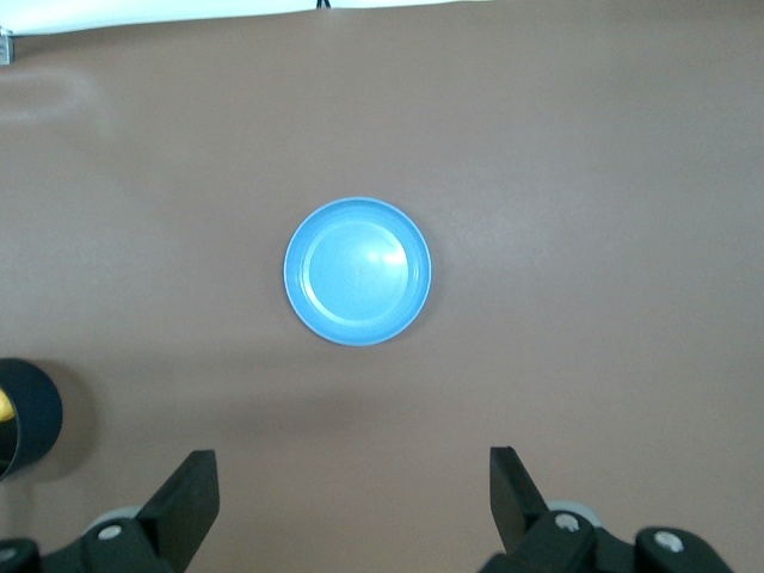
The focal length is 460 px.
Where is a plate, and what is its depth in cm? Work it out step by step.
Position in the image: (356, 262)
Opposite edges: (357, 197), (357, 345)
Size in the image = 345 - 197 = 148 px
True size ≈ 20.0 cm
Depth = focal length * true size / size in the image = 460 * 20.0 / 148 = 62.2 cm
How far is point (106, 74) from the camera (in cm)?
64.8
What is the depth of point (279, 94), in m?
0.64
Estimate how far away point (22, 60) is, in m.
0.65
